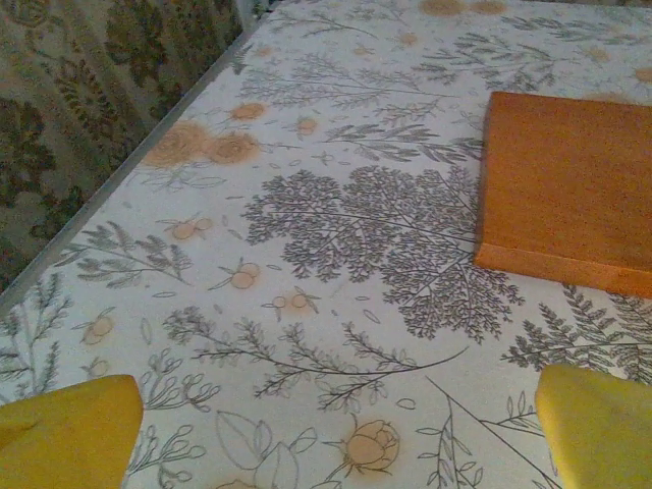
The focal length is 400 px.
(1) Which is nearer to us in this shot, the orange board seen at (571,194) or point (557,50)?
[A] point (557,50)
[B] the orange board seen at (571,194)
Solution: [B]
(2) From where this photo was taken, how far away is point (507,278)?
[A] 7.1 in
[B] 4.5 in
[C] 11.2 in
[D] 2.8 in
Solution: [A]
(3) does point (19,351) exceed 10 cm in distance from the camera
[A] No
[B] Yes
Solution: [B]
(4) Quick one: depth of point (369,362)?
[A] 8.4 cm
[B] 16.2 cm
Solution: [B]
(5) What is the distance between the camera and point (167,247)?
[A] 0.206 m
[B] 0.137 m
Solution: [A]
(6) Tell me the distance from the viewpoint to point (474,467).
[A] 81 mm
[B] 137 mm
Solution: [B]
